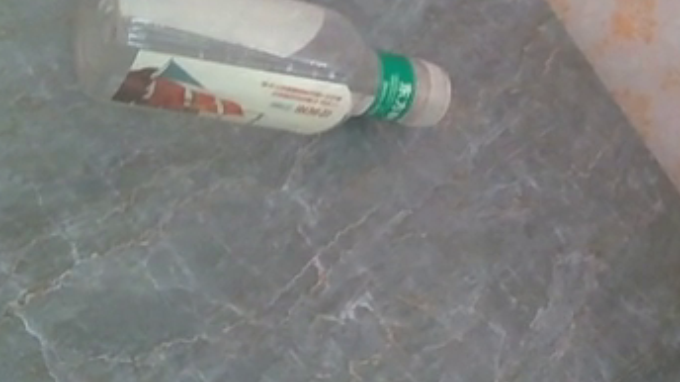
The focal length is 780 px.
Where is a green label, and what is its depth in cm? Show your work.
Location: (396, 94)
Edge pixels: (387, 120), (400, 56)
Size in pixels = √((400 − 387)² + (120 − 56)²) = 65 px
True size ≈ 3.8 cm
Depth = focal length × true size ÷ size in pixels = 780 × 3.8 ÷ 65 = 45.6 cm
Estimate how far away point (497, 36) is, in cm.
62.6
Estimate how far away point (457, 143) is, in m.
0.521
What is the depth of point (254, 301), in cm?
36.7
